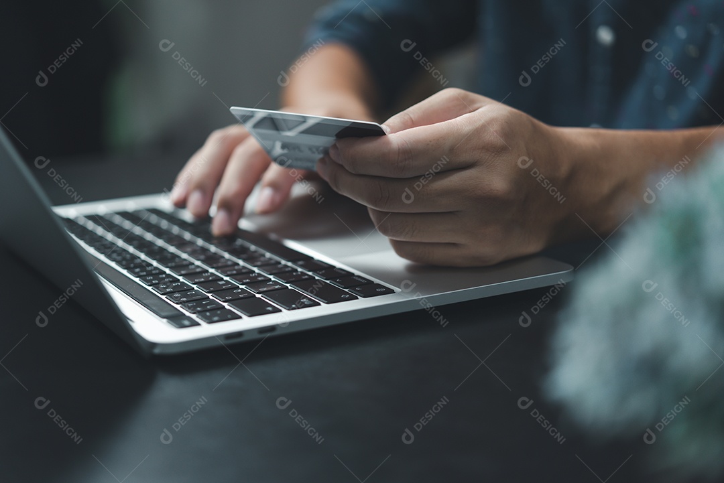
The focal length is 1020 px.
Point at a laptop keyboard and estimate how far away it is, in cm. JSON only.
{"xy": [211, 269], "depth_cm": 53.8}
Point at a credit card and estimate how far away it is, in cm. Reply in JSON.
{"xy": [299, 134], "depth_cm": 52.2}
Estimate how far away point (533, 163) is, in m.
0.548
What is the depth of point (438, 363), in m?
0.445
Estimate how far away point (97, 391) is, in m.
0.421
